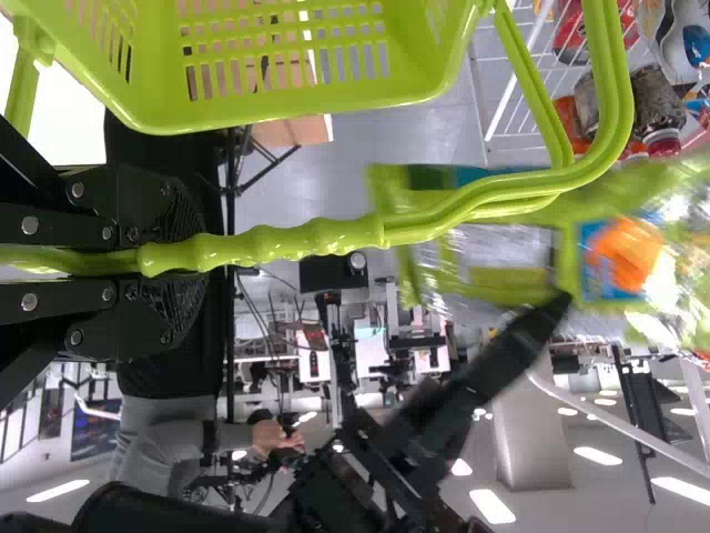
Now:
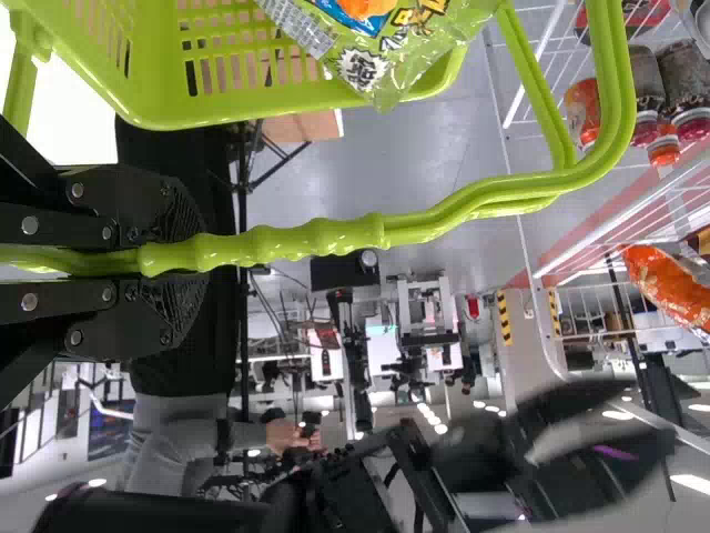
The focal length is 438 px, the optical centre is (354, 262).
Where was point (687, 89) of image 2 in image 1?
[656, 110]
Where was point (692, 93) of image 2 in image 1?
[661, 114]
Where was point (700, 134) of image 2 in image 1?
[669, 153]
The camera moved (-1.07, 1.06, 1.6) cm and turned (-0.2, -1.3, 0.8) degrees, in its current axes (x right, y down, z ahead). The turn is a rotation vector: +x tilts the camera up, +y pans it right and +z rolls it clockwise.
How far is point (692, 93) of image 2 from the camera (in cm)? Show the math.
In image 1: (661, 114)
Lens distortion: small
Corrected for the turn = (661, 114) rotated by (0.2, 1.3, -0.8) degrees = (674, 105)
Parallax in x = 674 − 692 = -18 px
Pixels from centre = 674 − 354 = 320 px
Depth = (focal length × move right − pixels from centre × move ahead) / parallax = (438 × (-1.07) − 320 × 1.6) / (-18) = (-468.66 − 512) / (-18) = -980.66 / (-18) = 54.5 cm
